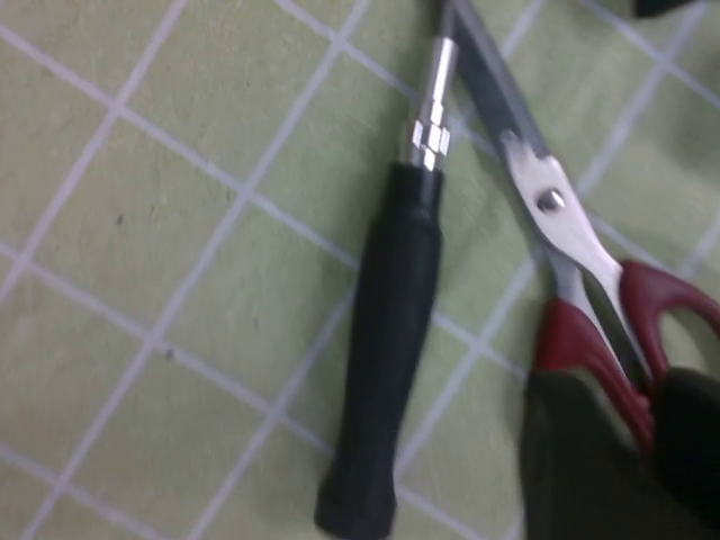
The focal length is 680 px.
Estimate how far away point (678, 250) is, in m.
0.199
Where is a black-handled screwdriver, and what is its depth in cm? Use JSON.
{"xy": [403, 244], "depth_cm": 18.1}
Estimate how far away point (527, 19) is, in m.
0.189
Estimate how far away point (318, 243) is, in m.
0.192
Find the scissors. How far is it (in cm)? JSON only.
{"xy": [641, 291], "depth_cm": 19.1}
